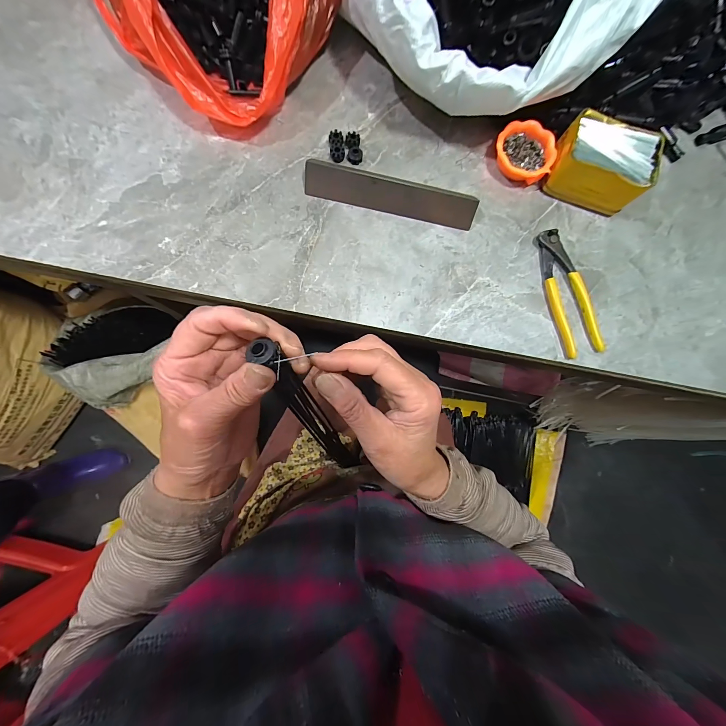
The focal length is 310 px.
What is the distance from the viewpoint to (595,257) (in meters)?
0.42

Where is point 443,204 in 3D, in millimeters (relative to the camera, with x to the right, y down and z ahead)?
(103, -202, 394)

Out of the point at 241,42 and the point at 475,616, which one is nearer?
the point at 475,616

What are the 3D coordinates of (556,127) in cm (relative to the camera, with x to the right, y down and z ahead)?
(26.3, -32.0, 42.3)

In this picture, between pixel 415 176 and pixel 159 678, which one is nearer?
pixel 159 678

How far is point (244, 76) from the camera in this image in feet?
1.32

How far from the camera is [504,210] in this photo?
0.42m

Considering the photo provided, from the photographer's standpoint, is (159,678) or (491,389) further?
(491,389)

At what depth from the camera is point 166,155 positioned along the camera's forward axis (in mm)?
393

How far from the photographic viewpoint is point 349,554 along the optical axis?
246 millimetres

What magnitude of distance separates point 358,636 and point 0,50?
0.75 m

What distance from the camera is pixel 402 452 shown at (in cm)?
22.0

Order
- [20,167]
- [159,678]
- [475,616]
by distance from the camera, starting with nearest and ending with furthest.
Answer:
[159,678]
[475,616]
[20,167]

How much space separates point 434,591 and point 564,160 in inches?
19.77

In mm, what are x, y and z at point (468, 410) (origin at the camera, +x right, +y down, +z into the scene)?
(397, 180, 1172)

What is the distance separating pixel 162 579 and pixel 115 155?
479 millimetres

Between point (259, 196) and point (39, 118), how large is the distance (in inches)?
11.37

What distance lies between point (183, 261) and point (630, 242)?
1.973ft

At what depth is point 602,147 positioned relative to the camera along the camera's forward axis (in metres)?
0.42

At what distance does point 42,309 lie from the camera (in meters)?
0.94

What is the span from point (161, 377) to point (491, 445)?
1102 mm

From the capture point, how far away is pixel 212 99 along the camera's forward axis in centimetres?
38.2

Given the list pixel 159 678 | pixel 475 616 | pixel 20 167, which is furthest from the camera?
pixel 20 167
